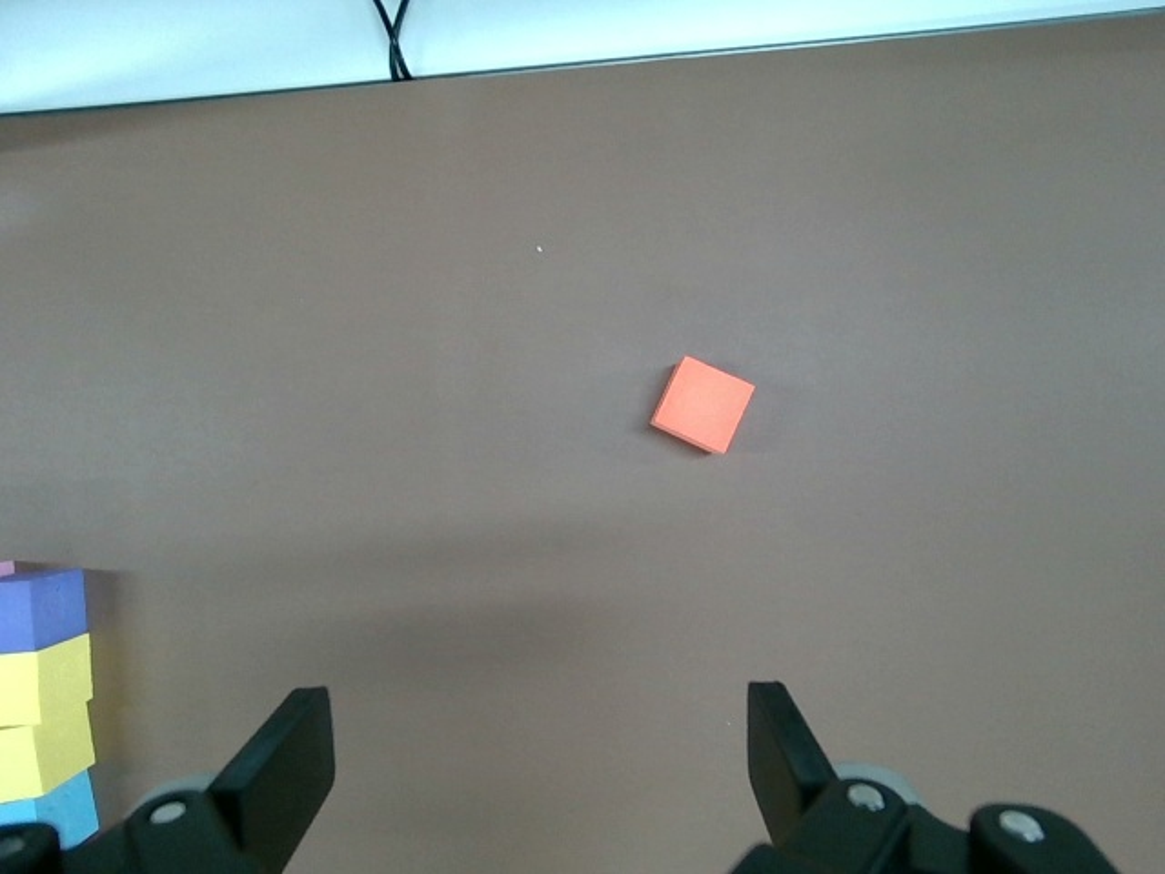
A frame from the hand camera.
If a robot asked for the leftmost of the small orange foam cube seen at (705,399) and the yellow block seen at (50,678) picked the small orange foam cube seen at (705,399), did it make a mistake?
yes
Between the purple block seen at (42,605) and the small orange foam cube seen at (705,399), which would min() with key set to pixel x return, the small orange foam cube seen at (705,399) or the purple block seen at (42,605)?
the purple block
